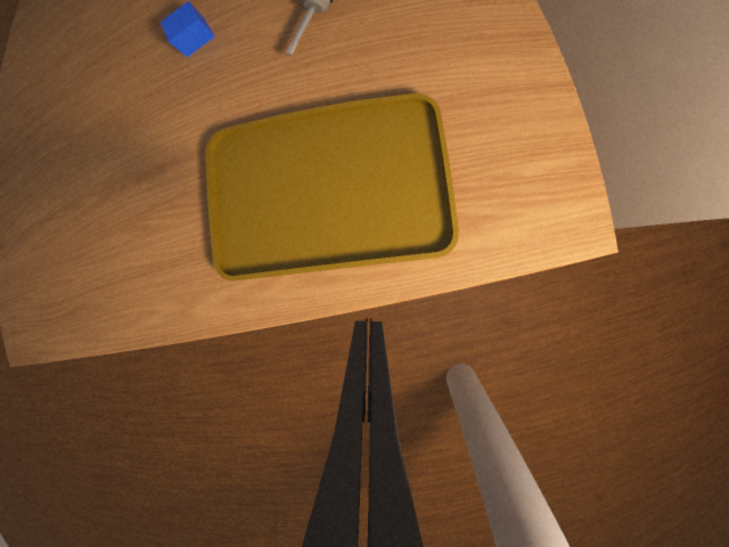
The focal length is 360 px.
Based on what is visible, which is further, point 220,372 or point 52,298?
point 220,372

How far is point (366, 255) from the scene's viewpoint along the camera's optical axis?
249 mm

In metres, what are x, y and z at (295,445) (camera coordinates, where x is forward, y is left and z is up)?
(1.121, 0.235, -0.585)

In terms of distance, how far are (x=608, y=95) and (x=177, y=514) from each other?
2073 mm

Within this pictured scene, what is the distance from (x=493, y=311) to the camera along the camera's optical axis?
1028 mm

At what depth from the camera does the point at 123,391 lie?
3.923 ft

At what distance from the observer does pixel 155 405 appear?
117.9cm

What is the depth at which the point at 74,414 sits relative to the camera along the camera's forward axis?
49.24 inches

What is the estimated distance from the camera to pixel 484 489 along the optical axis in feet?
1.568

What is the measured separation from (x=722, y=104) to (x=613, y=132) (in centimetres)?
30.9

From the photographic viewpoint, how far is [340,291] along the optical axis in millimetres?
255

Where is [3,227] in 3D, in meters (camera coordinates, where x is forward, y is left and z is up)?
(0.299, 0.470, 0.060)

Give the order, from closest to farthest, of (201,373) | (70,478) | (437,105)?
1. (437,105)
2. (201,373)
3. (70,478)

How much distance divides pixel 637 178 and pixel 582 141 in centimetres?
48.4

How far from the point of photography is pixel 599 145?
64.4 cm

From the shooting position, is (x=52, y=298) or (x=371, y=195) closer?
(x=371, y=195)

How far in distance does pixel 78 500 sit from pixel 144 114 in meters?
2.307
